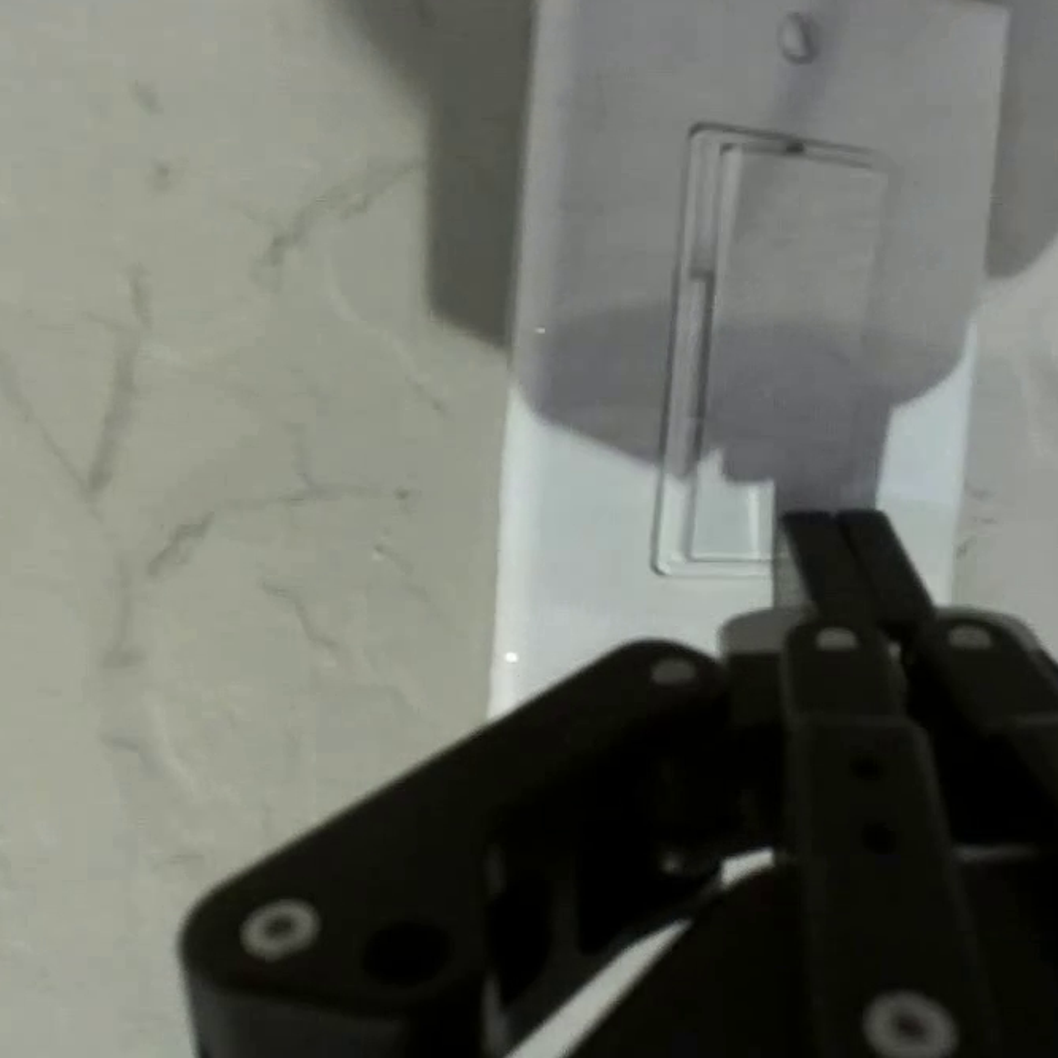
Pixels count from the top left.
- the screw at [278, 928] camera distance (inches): 3.4
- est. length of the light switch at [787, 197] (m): 0.068
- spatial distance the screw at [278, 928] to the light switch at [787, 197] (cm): 13.3
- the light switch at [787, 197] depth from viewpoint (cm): 18.1
